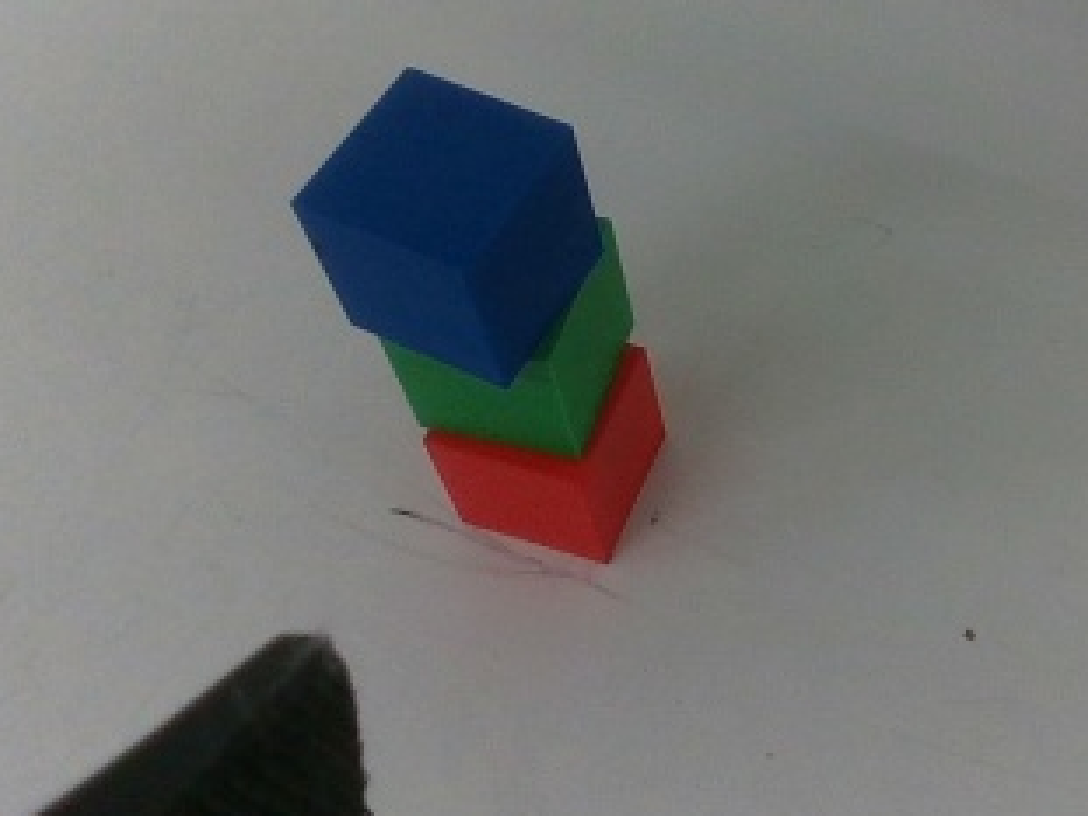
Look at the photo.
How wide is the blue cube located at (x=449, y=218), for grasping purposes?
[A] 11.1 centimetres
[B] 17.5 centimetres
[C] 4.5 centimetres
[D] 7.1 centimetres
D
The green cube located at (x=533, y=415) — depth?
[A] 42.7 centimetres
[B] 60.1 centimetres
A
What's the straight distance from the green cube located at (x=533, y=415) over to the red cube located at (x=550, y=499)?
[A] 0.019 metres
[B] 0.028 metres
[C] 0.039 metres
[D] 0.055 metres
C
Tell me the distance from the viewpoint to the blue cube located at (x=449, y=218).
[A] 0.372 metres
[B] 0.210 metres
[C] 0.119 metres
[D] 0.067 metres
A
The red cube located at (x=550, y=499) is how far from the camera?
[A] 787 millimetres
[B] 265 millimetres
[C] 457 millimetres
C
